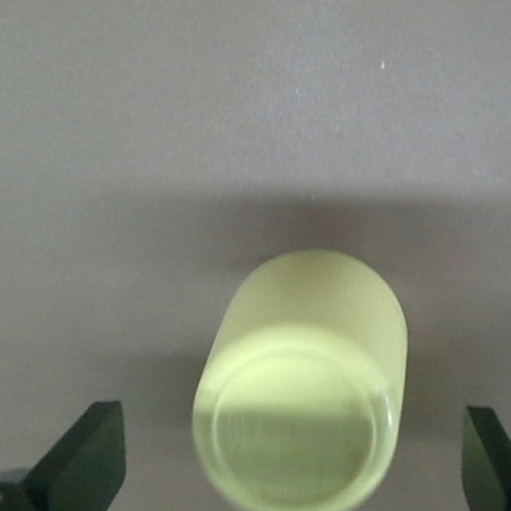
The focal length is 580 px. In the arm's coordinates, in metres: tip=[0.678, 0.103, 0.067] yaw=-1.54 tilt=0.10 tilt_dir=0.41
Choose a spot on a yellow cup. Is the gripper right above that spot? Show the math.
Yellow cup: at (301, 405)
Going straight down, the gripper lands at: (298, 420)
Gap right in the image ≈ 0.002 m
Gap up in the image ≈ 0.008 m
Image right, in the arm's axes = (cos(yaw), sin(yaw)) = (cos(-1.54), sin(-1.54)) = (0.031, -1.000)
Image up, in the arm's axes = (-sin(yaw), cos(yaw)) = (1.000, 0.031)
Move = gap right × image right + gap up × image up = 0.002 × (0.031, -1.000) + 0.008 × (1.000, 0.031) = (0.008, -0.002) m
Target = tip + move = (0.678, 0.103) + (0.008, -0.002) = (0.686, 0.101) m
Distance to move = √(0.008² + (-0.002)²) = 0.008 m
Lined up (within 0.02 m)? 0.008 < 0.02, so yes
